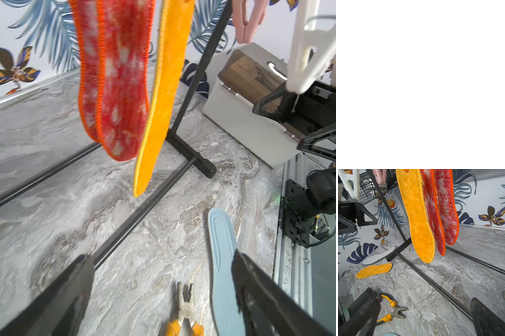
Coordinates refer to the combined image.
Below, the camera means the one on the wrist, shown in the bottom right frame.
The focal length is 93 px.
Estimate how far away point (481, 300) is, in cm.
30.1
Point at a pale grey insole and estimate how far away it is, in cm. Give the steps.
Pixel: (379, 256)
Edge pixels: (362, 264), (395, 249)
Size in pixels = sqrt((395 - 362)**2 + (264 - 249)**2) = 36 px
Physical size ~ 24.8 cm
Distance = focal length * physical size / size in pixels = 93 * 24.8 / 36 = 64.1 cm
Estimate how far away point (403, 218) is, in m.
0.896
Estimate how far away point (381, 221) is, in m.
0.756
